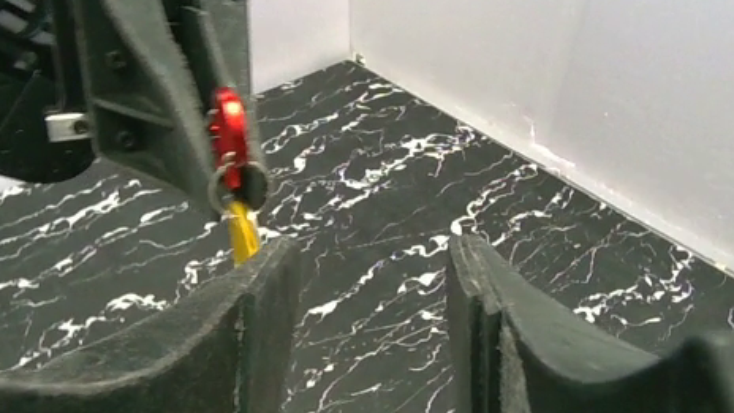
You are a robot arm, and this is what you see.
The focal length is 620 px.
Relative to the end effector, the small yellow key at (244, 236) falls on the left.
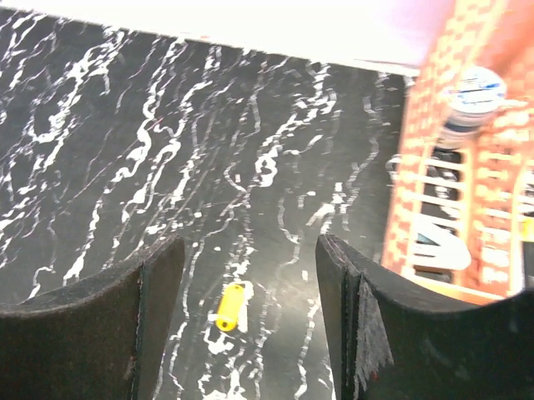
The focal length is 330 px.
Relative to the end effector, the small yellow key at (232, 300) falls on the left.
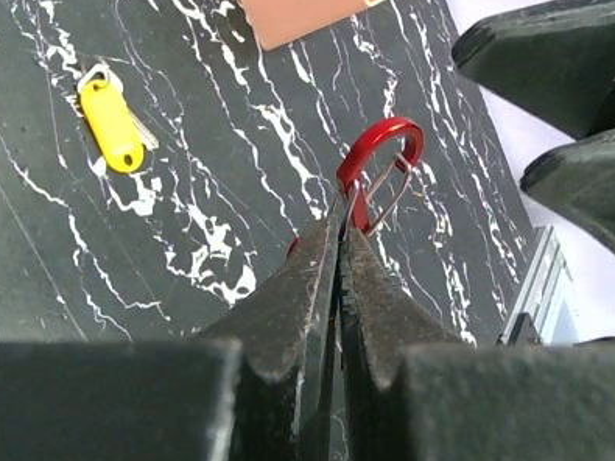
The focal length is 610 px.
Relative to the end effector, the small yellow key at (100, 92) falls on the left.
